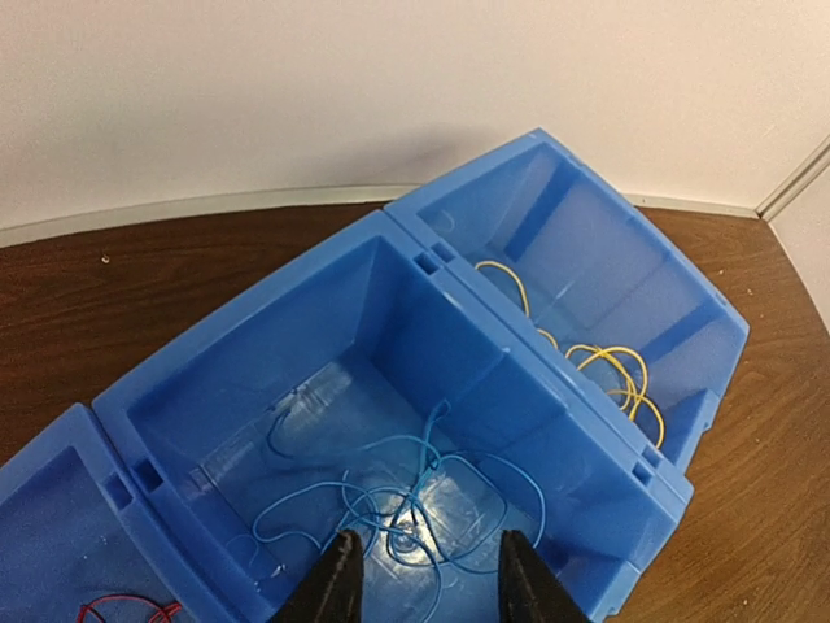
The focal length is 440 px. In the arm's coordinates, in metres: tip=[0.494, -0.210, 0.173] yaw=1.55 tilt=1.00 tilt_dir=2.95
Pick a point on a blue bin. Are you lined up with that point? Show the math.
Blue bin: at (372, 334)
Spot straight below the gripper: (360, 559)
Offset right in the picture ≈ -0.005 m, ignoring height (the point only appears right of the landing spot because of the viewpoint)
Offset up in the picture ≈ 0.125 m
Picture right, in the arm's axes = (cos(yaw), sin(yaw)) = (cos(1.55), sin(1.55)) = (0.021, 1.000)
Picture up, in the arm's axes = (-sin(yaw), cos(yaw)) = (-1.000, 0.021)
Move = offset right × picture right + offset up × picture up = -0.005 × (0.021, 1.000) + 0.125 × (-1.000, 0.021) = (-0.125, -0.002) m
Target = tip + move = (0.494, -0.210) + (-0.125, -0.002) = (0.369, -0.212) m
Distance to move = √((-0.125)² + (-0.002)²) = 0.125 m
Lined up (within 0.02 m)? 0.125 ≥ 0.02, so no
